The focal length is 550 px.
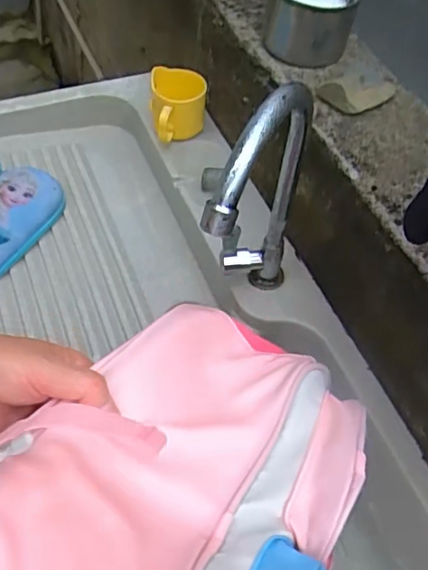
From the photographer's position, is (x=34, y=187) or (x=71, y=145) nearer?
(x=34, y=187)

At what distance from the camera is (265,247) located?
0.603 m

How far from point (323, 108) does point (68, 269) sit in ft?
1.218

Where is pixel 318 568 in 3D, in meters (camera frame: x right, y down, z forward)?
(0.059, 0.162, 0.311)

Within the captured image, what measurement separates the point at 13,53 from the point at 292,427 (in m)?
1.972

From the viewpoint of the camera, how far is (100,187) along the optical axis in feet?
2.573

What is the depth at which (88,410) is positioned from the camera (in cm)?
27.6

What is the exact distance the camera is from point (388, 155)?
0.576m

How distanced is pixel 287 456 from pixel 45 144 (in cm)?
63.5

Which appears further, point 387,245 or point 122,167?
point 122,167

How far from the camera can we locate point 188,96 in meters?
0.737

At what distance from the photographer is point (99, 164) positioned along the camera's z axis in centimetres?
80.3

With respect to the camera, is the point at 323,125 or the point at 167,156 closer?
the point at 323,125

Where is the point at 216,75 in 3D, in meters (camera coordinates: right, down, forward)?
(0.003, -0.293, 0.770)

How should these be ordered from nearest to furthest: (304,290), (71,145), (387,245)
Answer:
(387,245) < (304,290) < (71,145)

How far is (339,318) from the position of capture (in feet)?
2.106

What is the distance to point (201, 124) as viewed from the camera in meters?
0.808

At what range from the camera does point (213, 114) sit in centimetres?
82.0

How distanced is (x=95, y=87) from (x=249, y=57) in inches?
11.21

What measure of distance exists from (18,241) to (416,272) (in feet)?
1.536

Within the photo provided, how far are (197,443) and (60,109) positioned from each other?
63.5cm

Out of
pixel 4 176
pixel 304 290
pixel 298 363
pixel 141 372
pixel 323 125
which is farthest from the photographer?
pixel 4 176

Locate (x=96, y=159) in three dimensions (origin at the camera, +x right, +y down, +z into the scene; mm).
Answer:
(-175, -187, 810)
